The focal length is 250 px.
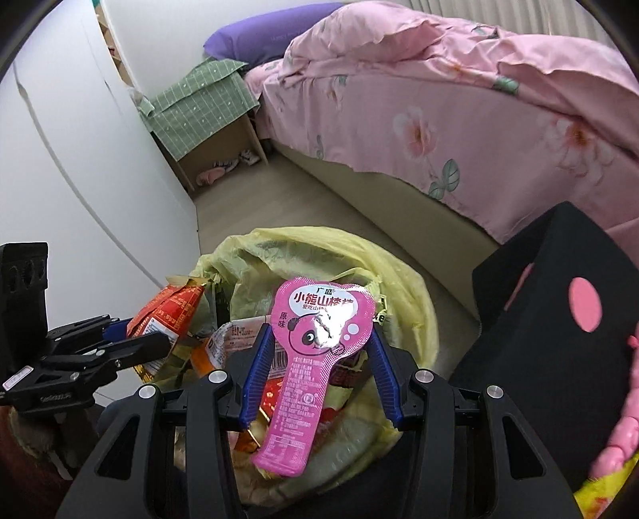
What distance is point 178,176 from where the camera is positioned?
1.48 metres

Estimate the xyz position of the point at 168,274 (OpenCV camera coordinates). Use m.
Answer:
(-0.483, 0.019, 0.681)

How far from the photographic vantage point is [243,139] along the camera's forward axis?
1567 millimetres

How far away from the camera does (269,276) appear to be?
0.22 meters

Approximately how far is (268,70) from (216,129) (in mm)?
470

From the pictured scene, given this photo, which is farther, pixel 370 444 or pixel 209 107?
pixel 209 107

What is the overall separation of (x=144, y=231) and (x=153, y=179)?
419 millimetres

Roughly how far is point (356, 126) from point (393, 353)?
635mm

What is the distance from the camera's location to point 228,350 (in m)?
0.18

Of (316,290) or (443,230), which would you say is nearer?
(316,290)

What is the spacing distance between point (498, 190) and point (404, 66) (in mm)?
274

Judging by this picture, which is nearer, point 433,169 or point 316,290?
point 316,290

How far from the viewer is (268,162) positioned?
1542mm

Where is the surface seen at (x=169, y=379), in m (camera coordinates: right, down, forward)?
(-0.134, 0.099, 0.174)

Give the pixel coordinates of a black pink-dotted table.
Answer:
(559, 331)

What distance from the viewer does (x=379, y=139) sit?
524 millimetres

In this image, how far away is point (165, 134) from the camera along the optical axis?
107.2 centimetres

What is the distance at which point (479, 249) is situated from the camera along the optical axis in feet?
1.38

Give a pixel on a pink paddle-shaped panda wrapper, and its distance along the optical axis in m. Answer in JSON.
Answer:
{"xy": [312, 359], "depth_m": 0.103}
